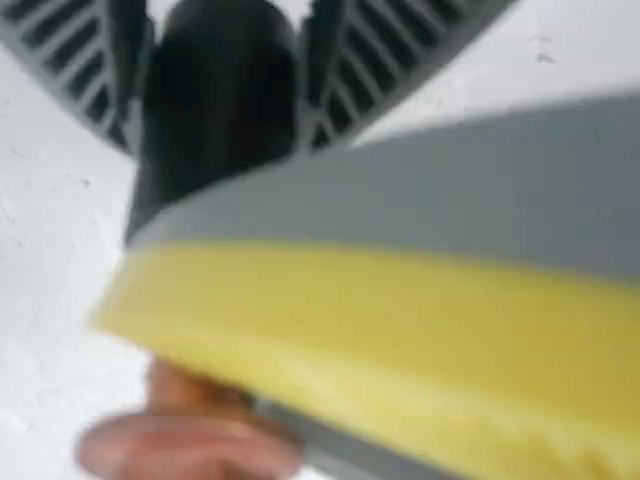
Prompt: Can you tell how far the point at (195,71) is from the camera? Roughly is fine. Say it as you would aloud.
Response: Three inches

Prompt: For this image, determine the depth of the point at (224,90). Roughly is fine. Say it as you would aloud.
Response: Three inches

